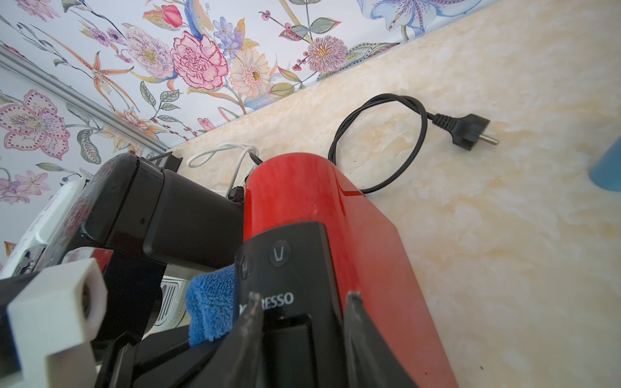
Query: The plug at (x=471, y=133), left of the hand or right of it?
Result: Going by the photo, right.
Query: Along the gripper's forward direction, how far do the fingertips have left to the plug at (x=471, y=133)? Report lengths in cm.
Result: Roughly 18.6 centimetres.
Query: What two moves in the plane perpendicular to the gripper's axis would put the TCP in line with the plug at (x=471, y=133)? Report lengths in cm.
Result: It's 19.1 centimetres right and 2.7 centimetres up in the gripper's frame.
